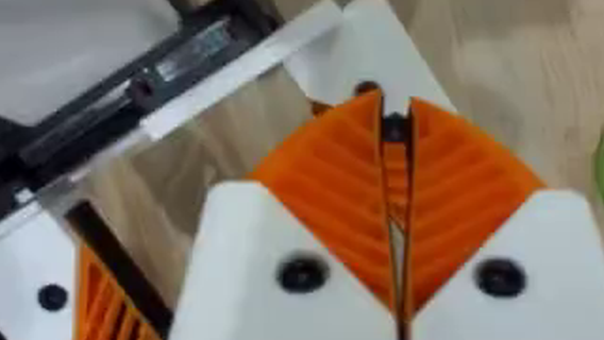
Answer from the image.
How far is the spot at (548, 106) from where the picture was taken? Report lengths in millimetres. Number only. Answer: 404
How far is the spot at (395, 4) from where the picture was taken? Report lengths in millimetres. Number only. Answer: 397
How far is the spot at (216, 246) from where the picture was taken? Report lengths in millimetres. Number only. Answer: 127
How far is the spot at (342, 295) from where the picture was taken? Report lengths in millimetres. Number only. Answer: 116
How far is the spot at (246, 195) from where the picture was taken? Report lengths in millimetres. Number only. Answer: 137
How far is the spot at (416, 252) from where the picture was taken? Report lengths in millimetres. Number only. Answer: 130
